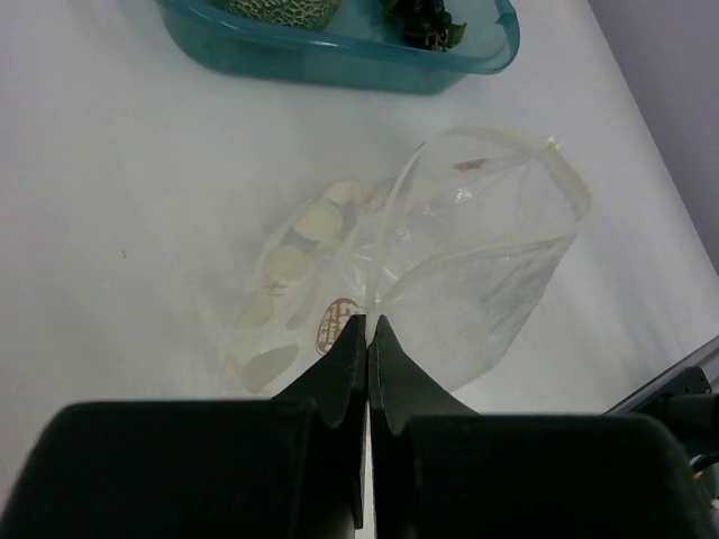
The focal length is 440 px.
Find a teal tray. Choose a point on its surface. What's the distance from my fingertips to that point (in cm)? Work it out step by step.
Where the fingertips would meet: at (368, 326), depth ≈ 14.9 cm
Teal tray: at (357, 53), depth ≈ 35.0 cm
Ahead = object depth − fingertip depth = 35.0 − 14.9 = 20.1 cm
Right of the fingertips ≈ -0.7 cm
Down from the fingertips ≈ -19.3 cm
Total distance = √(ahead² + right² + down²) = √(20.1² + (-0.7)² + (-19.3)²) = 27.9 cm
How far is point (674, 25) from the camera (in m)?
0.65
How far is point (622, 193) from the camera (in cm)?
59.6
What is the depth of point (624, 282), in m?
0.54
